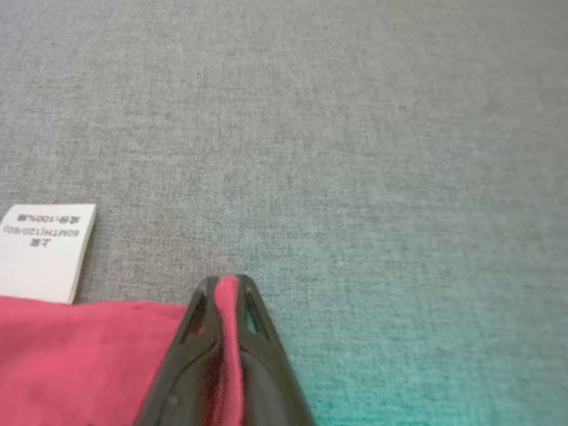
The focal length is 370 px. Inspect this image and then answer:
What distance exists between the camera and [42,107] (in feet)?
0.414

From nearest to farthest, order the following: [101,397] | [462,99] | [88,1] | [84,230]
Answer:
1. [101,397]
2. [84,230]
3. [462,99]
4. [88,1]

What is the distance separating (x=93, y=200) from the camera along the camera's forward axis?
105mm

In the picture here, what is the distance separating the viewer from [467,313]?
0.097m

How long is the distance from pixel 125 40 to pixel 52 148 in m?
0.065

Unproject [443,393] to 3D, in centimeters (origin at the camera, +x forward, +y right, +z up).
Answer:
(8.5, 3.5, -4.0)

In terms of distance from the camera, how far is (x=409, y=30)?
17.0 centimetres

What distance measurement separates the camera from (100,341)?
0.078 m

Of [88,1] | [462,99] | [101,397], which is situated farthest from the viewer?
[88,1]

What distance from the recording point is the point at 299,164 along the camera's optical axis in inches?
4.77

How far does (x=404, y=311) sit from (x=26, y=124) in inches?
5.25

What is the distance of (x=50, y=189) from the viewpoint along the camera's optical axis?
4.16 inches

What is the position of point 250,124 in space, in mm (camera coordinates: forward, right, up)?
(129, -11, 29)

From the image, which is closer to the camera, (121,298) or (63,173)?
(121,298)

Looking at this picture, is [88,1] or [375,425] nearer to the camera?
[375,425]

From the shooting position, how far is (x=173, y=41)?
0.156m

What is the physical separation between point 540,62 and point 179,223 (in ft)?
0.498

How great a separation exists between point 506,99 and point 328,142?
0.068 metres

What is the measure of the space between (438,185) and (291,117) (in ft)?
0.167

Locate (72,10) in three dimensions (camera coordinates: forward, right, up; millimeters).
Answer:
(166, -96, 94)

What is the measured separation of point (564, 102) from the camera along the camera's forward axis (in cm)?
15.0

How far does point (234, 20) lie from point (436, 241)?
125mm

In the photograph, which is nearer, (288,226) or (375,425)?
(375,425)
